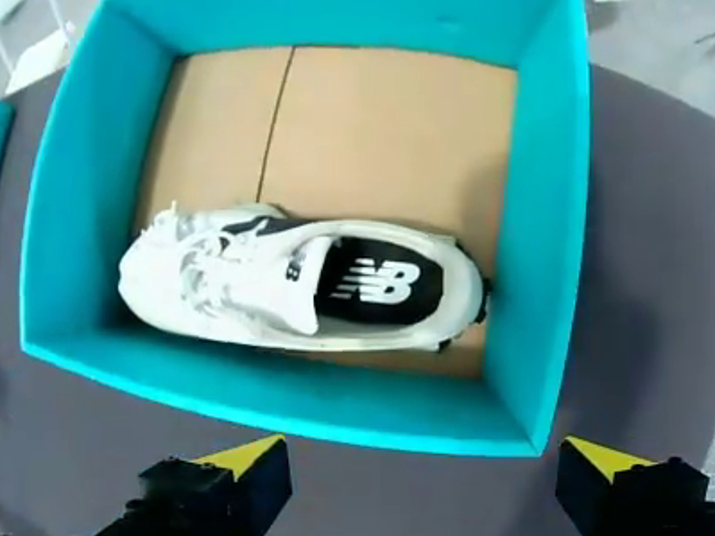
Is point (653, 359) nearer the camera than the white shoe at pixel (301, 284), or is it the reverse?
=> The white shoe at pixel (301, 284)
